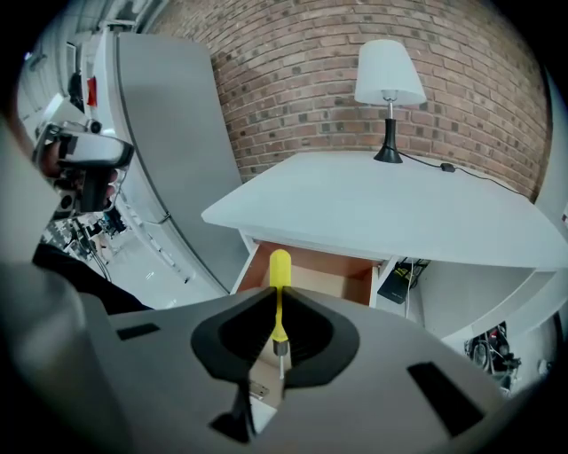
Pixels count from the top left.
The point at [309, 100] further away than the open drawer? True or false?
true
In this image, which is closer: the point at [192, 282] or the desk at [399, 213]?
desk at [399, 213]
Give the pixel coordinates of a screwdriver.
[280, 265]
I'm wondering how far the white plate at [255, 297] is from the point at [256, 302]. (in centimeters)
no white plate visible
